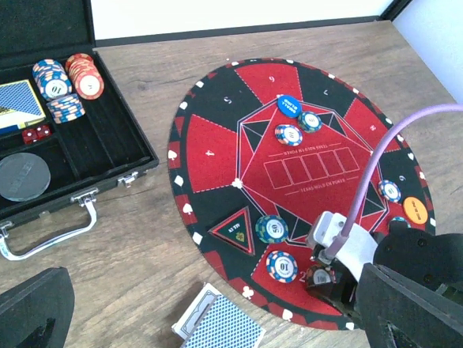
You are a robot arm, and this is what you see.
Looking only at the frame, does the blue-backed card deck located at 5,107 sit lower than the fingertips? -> No
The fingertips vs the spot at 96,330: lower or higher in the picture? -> Higher
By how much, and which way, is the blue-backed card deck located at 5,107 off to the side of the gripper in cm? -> Left 26.2 centimetres
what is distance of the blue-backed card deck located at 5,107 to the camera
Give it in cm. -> 38.7 centimetres
